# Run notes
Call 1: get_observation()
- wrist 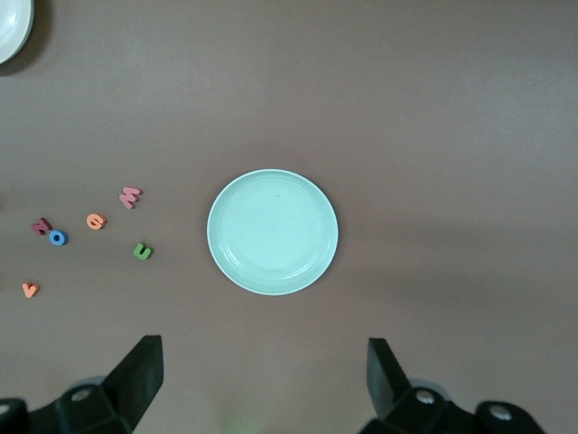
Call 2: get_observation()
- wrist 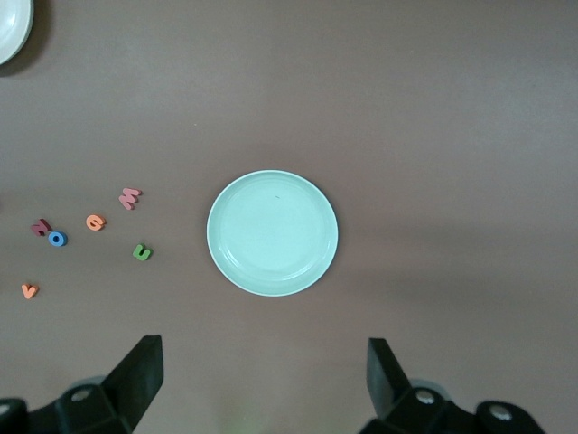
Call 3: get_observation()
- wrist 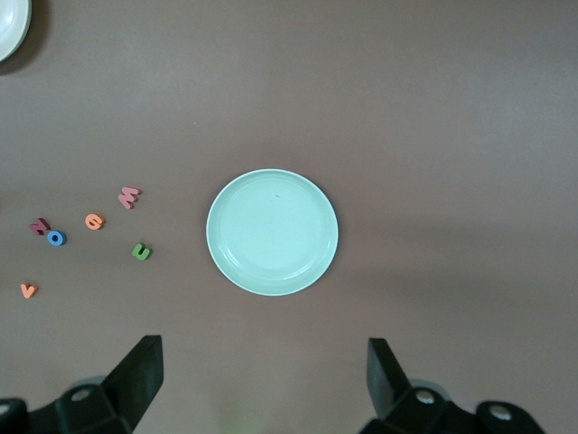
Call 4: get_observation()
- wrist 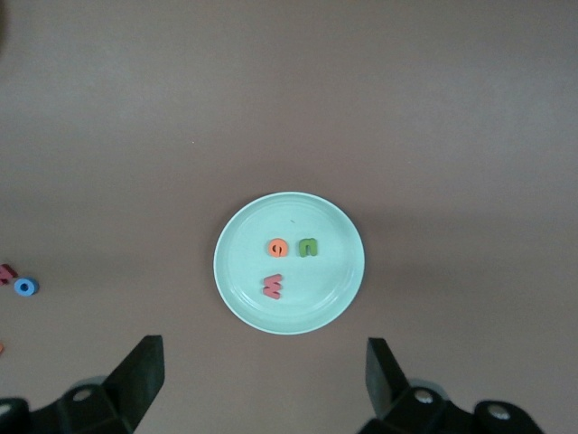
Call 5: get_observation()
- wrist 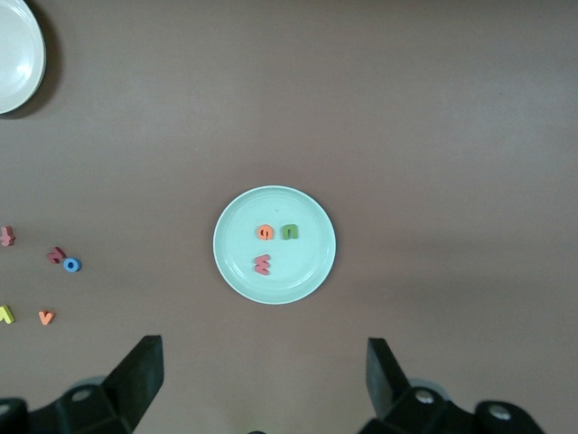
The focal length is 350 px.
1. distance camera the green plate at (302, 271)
23.4 inches
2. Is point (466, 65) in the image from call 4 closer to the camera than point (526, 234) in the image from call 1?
yes
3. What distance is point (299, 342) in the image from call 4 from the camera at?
20.1 inches
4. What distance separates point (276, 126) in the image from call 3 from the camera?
20.2 inches
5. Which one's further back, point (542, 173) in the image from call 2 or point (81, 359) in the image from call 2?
point (81, 359) in the image from call 2
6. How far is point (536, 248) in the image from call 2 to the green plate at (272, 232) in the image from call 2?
16.2 inches
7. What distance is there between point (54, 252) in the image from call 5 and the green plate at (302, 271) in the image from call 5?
16.8 inches
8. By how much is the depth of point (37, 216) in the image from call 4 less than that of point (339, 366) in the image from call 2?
6.0 inches
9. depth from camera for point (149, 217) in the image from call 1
22.0 inches
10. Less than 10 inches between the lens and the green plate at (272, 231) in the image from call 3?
no
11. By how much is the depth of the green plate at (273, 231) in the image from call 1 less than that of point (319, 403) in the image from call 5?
3.7 inches
